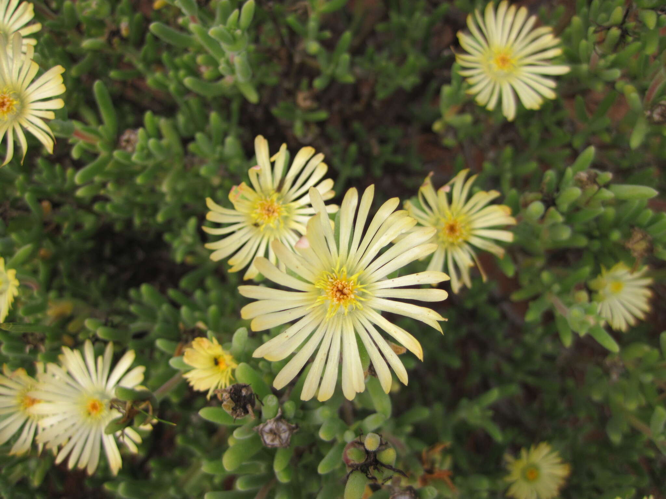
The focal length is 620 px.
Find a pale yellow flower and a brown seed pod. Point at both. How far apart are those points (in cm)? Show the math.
Pale yellow flower: pixel (344, 295), depth ≈ 10.2 cm
Brown seed pod: pixel (276, 431), depth ≈ 10.4 cm
Difference across the image ≈ 2.6 cm
Depth difference = 10.4 - 10.2 = 0.2 cm
Straight-line distance = √(difference across the image² + depth difference²) = √(2.6² + 0.2²) = 2.6 cm
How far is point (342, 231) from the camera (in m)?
0.099
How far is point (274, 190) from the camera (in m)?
0.120
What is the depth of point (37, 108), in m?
0.115
